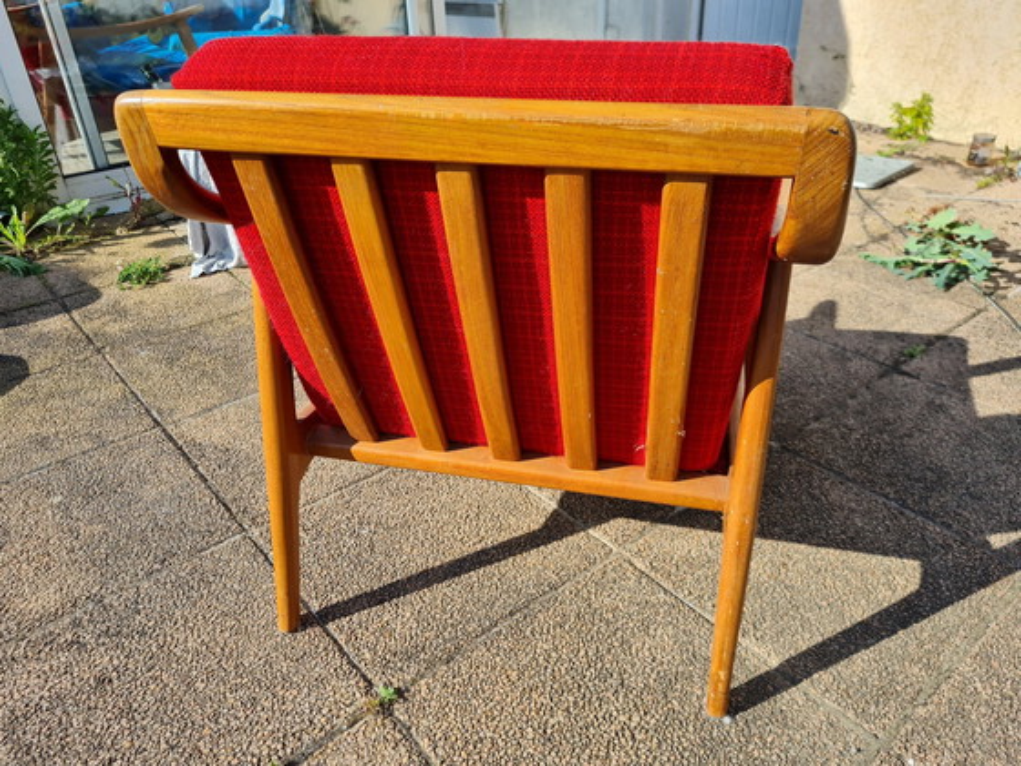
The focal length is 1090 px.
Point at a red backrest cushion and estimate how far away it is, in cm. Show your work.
Position in the image: (518, 228)
Edge pixels: (174, 81), (759, 300)
Size in pixels = √((759 − 174)² + (300 − 81)²) = 625 px
Real size ≈ 59.5 cm
Depth = focal length × real size ÷ size in pixels = 1090 × 59.5 ÷ 625 = 103.8 cm
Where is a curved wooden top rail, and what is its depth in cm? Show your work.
Position in the image: (505, 141)
Edge pixels: (117, 119), (850, 163)
Size in pixels = √((850 − 117)² + (163 − 119)²) = 734 px
Real size ≈ 63.7 cm
Depth = focal length × real size ÷ size in pixels = 1090 × 63.7 ÷ 734 = 94.6 cm
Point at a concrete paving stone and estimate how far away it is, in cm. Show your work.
Position in the image: (839, 590)
Edge pixels: (642, 538), (992, 619)
Size in pixels = √((992 − 642)² + (619 − 538)²) = 359 px
Real size ≈ 49.3 cm
Depth = focal length × real size ÷ size in pixels = 1090 × 49.3 ÷ 359 = 149.7 cm
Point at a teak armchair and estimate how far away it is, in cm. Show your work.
Position in the image: (500, 252)
Edge pixels: (139, 175), (779, 334)
Size in pixels = √((779 − 139)² + (334 − 175)²) = 659 px
Real size ≈ 64.9 cm
Depth = focal length × real size ÷ size in pixels = 1090 × 64.9 ÷ 659 = 107.3 cm
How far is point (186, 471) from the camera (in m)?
1.822
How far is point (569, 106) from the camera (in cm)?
92.9
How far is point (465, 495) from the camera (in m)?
1.742
